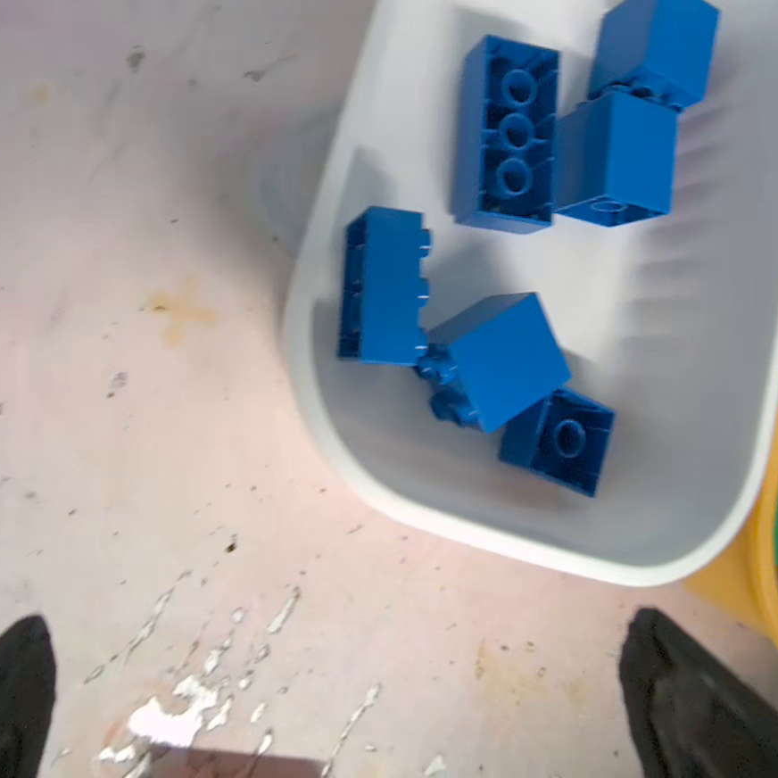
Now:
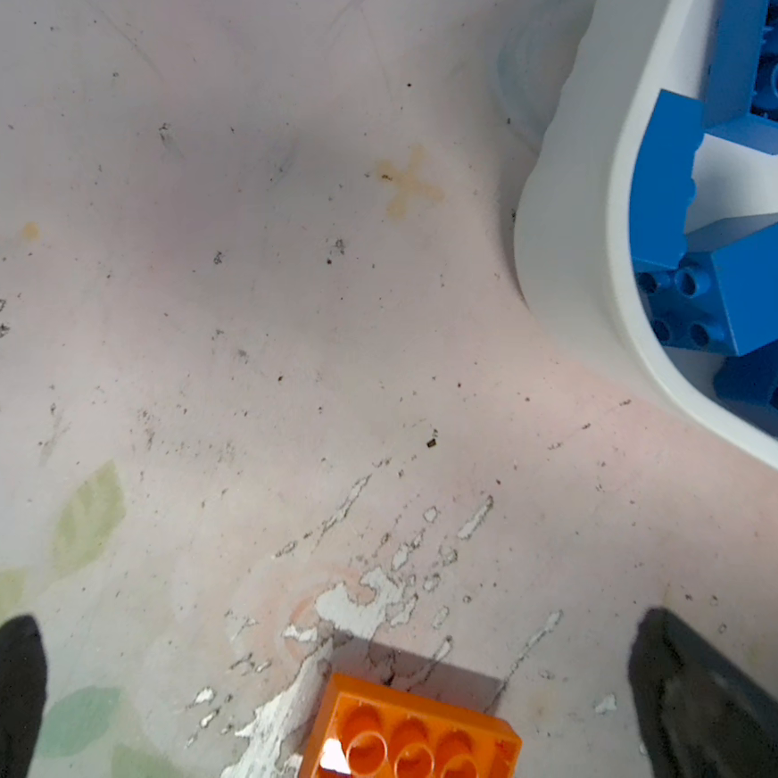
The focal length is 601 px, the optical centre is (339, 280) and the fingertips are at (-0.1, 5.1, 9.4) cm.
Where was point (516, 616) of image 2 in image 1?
[334, 697]
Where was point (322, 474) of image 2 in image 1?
[123, 596]
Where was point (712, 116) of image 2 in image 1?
[459, 212]
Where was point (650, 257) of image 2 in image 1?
[387, 357]
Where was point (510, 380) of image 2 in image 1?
[304, 475]
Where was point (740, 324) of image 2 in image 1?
[484, 404]
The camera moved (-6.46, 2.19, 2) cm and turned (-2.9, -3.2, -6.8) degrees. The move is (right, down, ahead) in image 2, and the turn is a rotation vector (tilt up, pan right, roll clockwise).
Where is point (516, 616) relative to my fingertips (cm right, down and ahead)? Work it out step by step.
Match in image 1: (334, 697)
Lens distortion: small
Without the rotation = (334, 697) rotated by (2.9, 3.2, 6.8) degrees = (321, 652)
Shift in x = 321 − 516 = -195 px
Pixels from centre = 321 − 339 = -18 px
Depth = (focal length × move right − pixels from centre × move ahead) ÷ shift = (601 × (-6.46) − (-18) × 2) ÷ (-195) = (-3882.46 − (-36)) ÷ (-195) = -3846.46 ÷ (-195) = 19.7 cm
Right of the camera ≈ 5.8 cm
Down from the camera ≈ 10.2 cm
From the fingertips = (right, down, depth) − fingertips = (5.8, 10.2, 19.7) − (-0.1, 5.1, 9.4) = (5.9, 5.1, 10.3) cm
Between the fingers? no
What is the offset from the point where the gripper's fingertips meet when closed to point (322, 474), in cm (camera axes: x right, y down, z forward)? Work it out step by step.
Match in image 1: (123, 596)
Lens distortion: small
Without the rotation = (123, 596) rotated by (2.9, 3.2, 6.8) degrees = (132, 528)
Shift in x = 132 − 322 = -190 px
Pixels from centre = 132 − 339 = -207 px
Depth = (focal length × move right − pixels from centre × move ahead) ÷ shift = (601 × (-6.46) − (-207) × 2) ÷ (-190) = (-3882.46 − (-414)) ÷ (-190) = -3468.46 ÷ (-190) = 18.3 cm
Right of the camera ≈ -0.5 cm
Down from the camera ≈ 5.5 cm
From the fingertips = (right, down, depth) − fingertips = (-0.5, 5.5, 18.3) − (-0.1, 5.1, 9.4) = (-0.4, 0.4, 8.9) cm
Between the fingers? no
